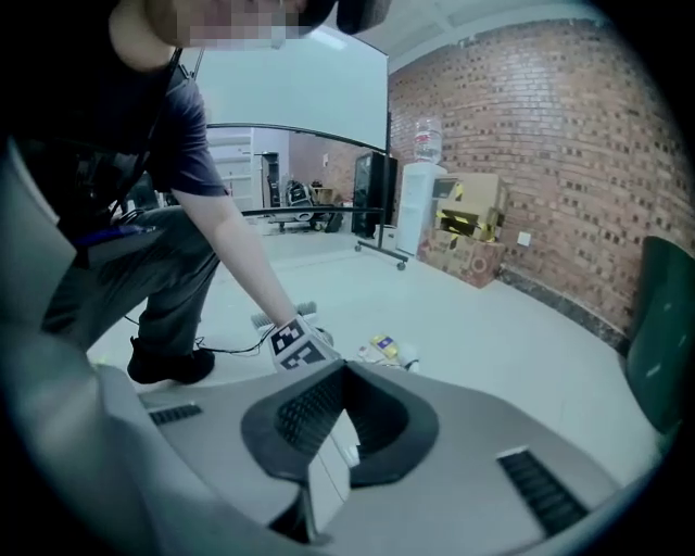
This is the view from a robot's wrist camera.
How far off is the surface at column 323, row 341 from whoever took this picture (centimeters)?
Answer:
22.0
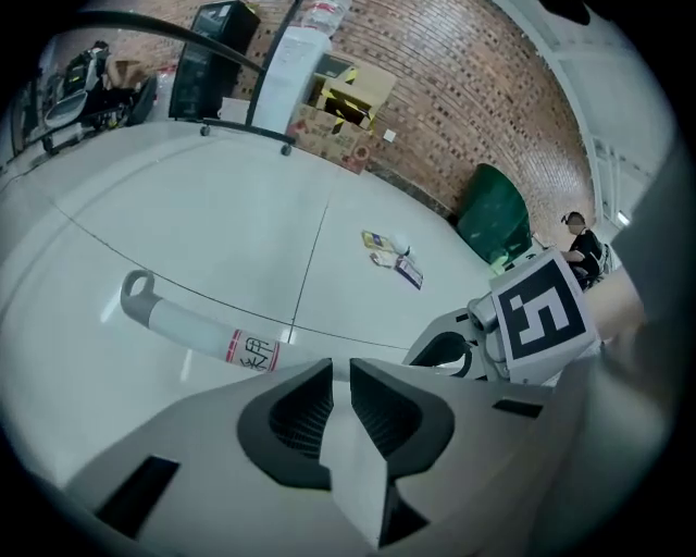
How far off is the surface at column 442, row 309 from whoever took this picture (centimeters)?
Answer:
40.7
